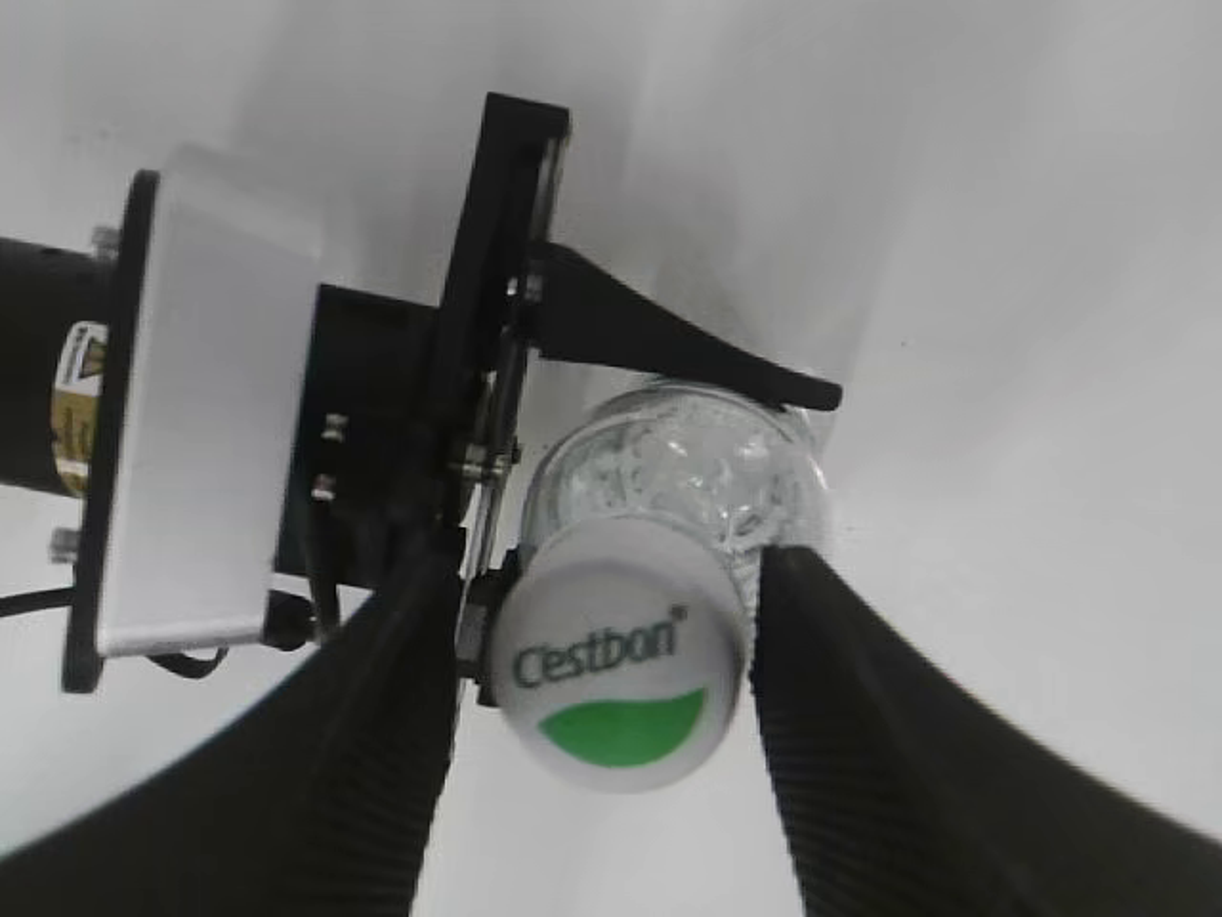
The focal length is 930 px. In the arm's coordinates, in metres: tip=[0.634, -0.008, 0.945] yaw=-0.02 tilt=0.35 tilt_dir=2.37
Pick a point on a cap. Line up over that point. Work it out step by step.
Cap: at (615, 660)
Spot straight below the gripper: (607, 620)
Error right in the image ≈ 0.004 m
Error up in the image ≈ 0.000 m
Image right, in the arm's axes = (cos(yaw), sin(yaw)) = (cos(-0.02), sin(-0.02)) = (1.000, -0.020)
Image up, in the arm's axes = (-sin(yaw), cos(yaw)) = (0.020, 1.000)
Move = error right * image right + error up * image up = 0.004 * (1.000, -0.020) + 0.000 * (0.020, 1.000) = (0.004, 0.000) m
Target = tip + move = (0.634, -0.008) + (0.004, 0.000) = (0.638, -0.008) m
Length of the move = sqrt(0.004^2 + 0.000^2) = 0.004 m
Lined up to begin with (within 0.02 m)? 0.004 < 0.02, so yes
